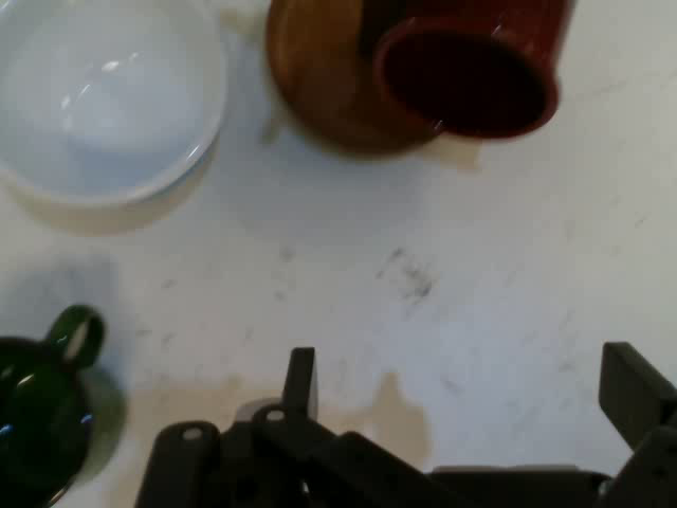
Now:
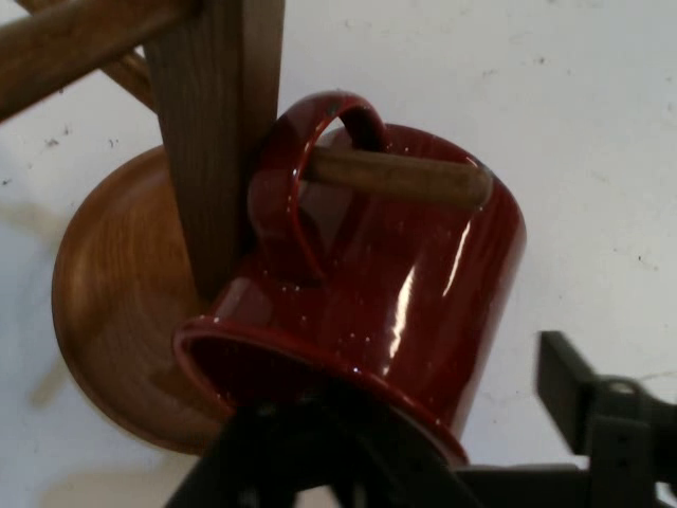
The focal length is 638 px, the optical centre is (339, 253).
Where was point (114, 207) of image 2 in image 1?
[293, 2]
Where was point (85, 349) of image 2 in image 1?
[294, 98]
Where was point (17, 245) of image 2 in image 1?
[229, 40]
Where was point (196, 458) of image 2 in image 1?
[372, 161]
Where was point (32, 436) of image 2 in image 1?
[269, 158]
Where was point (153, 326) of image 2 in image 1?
[333, 79]
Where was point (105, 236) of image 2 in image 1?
[291, 22]
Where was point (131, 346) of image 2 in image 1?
[322, 93]
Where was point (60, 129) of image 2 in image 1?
out of view
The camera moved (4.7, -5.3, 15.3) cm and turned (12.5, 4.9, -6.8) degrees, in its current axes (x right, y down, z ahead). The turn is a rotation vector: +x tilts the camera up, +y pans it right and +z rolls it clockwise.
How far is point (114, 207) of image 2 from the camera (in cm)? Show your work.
In image 1: (293, 2)
Lens distortion: small
Corrected for the turn = (293, 2) rotated by (-12.5, -4.9, 6.8) degrees = (263, 144)
Parallax in x = 263 - 114 = 149 px
Pixels from centre = 263 - 339 = -76 px
Depth = (focal length * move right - pixels from centre * move ahead) / parallax = (638 * 4.7 - (-76) * 15.3) / 149 = (2998.6 - (-1162.8)) / 149 = 4161.4 / 149 = 27.9 cm
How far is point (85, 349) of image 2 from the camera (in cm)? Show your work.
In image 1: (294, 98)
Lens distortion: small
Corrected for the turn = (294, 98) rotated by (-12.5, -4.9, 6.8) degrees = (251, 232)
Parallax in x = 251 - 85 = 166 px
Pixels from centre = 251 - 339 = -88 px
Depth = (focal length * move right - pixels from centre * move ahead) / parallax = (638 * 4.7 - (-88) * 15.3) / 166 = (2998.6 - (-1346.4)) / 166 = 4345 / 166 = 26.2 cm
